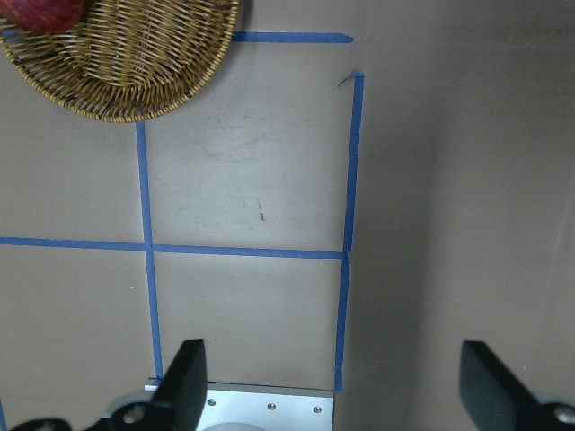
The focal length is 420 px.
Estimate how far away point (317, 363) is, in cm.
50.8
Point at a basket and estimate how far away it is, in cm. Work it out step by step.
Pixel: (137, 57)
Edge pixels: (11, 61), (220, 61)
Apparent size = 220 - 11 = 209 px
Actual size: about 20.1 cm
Distance = focal length * actual size / apparent size = 420 * 20.1 / 209 = 40.4 cm
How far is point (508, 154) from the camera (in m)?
0.427
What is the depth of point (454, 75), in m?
0.409
